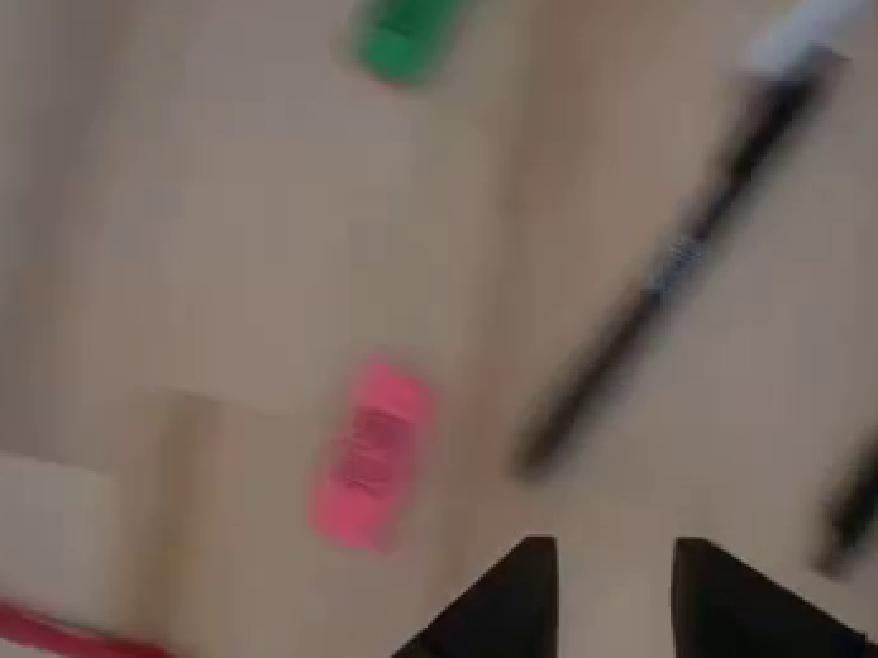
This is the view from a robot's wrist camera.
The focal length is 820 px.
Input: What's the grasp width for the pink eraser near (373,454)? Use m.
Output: around 0.024 m
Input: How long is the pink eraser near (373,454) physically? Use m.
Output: around 0.051 m
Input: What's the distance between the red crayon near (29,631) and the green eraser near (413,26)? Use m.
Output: around 0.198 m
